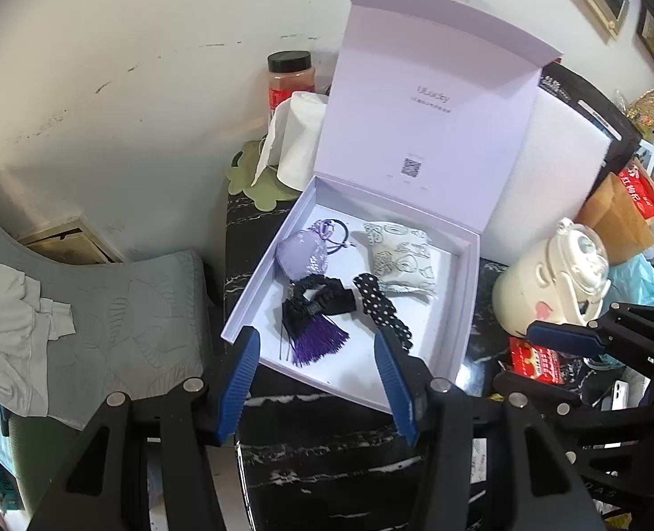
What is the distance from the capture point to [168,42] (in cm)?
29.2

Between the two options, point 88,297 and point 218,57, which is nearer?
point 218,57

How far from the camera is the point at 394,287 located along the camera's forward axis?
1.071 feet

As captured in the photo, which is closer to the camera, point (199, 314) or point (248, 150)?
point (248, 150)

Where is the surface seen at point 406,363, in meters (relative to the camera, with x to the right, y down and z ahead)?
(0.028, 0.034, 0.089)

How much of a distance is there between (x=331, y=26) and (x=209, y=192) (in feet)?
1.554

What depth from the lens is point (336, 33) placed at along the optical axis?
0.320 metres

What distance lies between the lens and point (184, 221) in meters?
0.707

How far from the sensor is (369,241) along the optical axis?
14.94 inches

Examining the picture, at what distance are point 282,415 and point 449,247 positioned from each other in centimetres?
30.9

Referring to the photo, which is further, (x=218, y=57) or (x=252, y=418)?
(x=218, y=57)

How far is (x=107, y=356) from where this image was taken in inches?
20.95

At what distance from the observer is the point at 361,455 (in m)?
0.254

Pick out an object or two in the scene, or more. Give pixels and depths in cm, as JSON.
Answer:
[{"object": "purple tassel", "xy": [319, 341], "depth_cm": 31.2}, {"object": "black marbled tabletop", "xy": [334, 455], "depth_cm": 25.3}, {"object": "lavender box", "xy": [464, 308], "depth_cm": 30.2}]

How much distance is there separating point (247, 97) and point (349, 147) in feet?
0.812

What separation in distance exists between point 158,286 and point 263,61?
60.9cm

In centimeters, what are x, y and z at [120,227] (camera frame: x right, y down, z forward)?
(-66.5, -11.8, 70.2)

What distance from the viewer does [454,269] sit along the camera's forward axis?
1.197 feet
